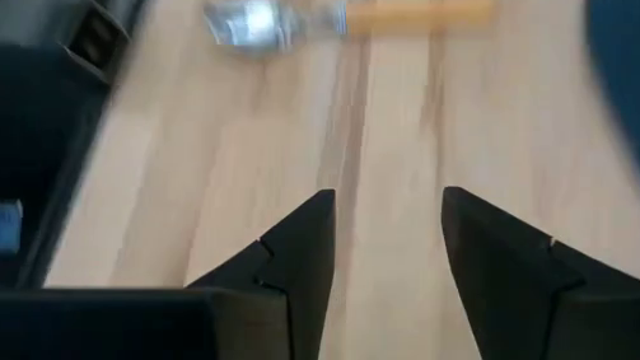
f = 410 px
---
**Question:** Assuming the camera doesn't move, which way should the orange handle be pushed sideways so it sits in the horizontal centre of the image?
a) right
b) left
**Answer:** b)

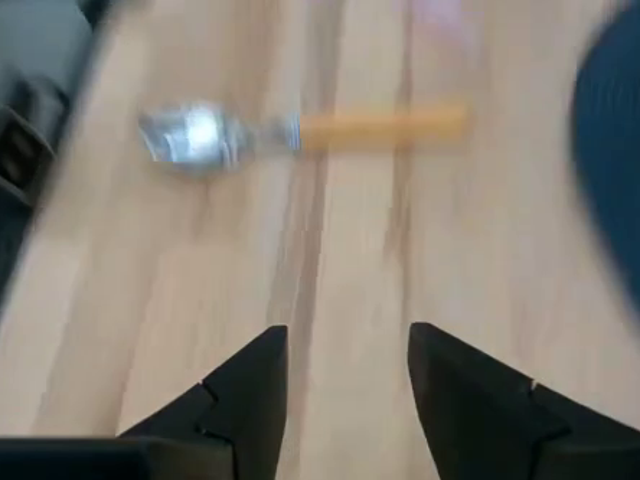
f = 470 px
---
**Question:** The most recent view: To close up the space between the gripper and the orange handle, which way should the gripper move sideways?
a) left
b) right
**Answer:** b)

